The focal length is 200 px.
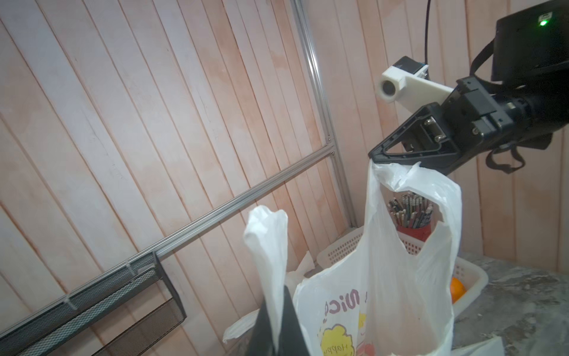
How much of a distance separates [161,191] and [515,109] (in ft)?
2.05

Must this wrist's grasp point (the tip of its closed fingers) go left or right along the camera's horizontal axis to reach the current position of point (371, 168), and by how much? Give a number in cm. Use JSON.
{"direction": "right", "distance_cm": 9.4}

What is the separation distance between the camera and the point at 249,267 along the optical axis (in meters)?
0.67

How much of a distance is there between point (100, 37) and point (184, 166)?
0.32 metres

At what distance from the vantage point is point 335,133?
0.84 meters

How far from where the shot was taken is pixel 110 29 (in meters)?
0.46

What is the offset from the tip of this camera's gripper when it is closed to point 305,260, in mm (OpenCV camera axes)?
(78, 166, 495)

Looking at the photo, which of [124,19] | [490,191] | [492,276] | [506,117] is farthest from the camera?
[490,191]

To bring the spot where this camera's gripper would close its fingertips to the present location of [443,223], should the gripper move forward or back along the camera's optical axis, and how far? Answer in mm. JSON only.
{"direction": "forward", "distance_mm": 64}

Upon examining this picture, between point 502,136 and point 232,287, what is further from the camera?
point 232,287

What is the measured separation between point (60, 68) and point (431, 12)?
0.86m

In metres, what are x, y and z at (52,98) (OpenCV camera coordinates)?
(-0.454, -0.157, 0.399)

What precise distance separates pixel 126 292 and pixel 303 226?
1.898 feet

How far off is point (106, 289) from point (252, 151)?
477 millimetres

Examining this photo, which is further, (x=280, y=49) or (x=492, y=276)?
(x=280, y=49)

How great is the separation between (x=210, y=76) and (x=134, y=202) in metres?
0.38

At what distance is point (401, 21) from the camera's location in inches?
21.86

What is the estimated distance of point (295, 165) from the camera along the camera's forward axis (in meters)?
0.73

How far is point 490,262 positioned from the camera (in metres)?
0.55

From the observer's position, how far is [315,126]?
0.82 meters

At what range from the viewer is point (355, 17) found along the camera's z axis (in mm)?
631

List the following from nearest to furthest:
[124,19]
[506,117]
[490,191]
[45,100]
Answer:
[506,117], [45,100], [124,19], [490,191]

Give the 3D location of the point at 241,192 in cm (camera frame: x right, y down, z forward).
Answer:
(-11.9, 3.3, 62.9)

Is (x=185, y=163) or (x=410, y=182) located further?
(x=185, y=163)

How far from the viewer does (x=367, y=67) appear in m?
0.66

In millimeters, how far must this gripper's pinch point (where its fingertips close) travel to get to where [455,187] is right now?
171

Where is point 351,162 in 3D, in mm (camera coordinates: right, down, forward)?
(303, -78, 842)
